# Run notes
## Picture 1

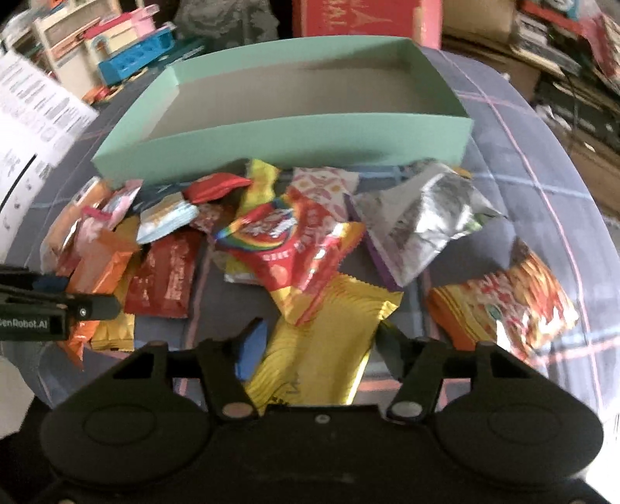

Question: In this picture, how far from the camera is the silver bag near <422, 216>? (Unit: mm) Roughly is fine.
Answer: 178 mm

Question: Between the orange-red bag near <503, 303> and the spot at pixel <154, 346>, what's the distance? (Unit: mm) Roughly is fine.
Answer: 171 mm

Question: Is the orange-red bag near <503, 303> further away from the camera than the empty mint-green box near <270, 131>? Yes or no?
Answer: No

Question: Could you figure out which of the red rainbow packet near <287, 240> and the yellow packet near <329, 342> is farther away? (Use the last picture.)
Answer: The red rainbow packet

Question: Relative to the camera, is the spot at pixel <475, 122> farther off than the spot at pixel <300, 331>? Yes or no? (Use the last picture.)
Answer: Yes

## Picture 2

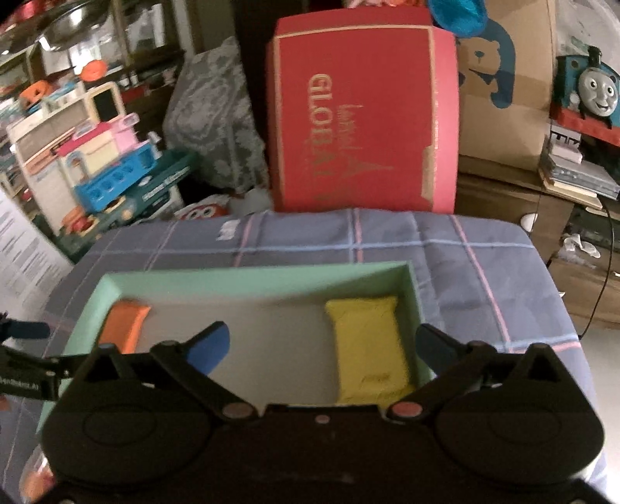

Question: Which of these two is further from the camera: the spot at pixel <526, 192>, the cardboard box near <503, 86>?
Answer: The spot at pixel <526, 192>

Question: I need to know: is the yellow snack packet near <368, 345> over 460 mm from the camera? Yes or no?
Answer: No

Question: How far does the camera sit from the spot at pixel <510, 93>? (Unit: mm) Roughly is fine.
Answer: 383 mm

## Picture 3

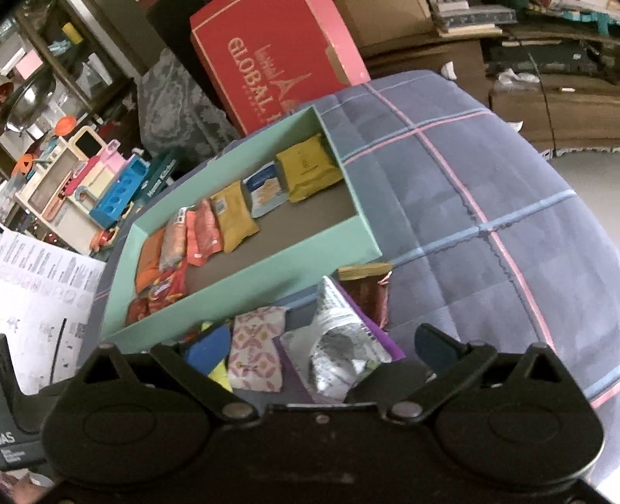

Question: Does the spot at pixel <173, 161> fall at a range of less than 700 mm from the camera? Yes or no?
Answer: No

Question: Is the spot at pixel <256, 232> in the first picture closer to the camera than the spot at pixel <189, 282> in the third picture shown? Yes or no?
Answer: Yes

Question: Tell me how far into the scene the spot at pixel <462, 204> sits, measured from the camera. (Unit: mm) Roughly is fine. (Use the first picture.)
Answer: 170 mm

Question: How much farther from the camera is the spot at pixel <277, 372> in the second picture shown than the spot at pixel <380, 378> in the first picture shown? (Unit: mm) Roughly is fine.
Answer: 93 mm

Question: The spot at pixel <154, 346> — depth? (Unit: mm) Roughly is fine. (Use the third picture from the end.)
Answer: 76 mm

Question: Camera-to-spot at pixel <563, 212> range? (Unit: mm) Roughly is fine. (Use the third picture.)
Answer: 196 mm

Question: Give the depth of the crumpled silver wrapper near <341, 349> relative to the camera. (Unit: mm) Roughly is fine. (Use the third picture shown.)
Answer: 181 mm

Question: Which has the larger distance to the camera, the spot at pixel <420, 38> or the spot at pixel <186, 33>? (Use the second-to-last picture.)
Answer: The spot at pixel <186, 33>

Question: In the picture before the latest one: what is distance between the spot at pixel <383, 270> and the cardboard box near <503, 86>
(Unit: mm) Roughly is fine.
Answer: 437 mm

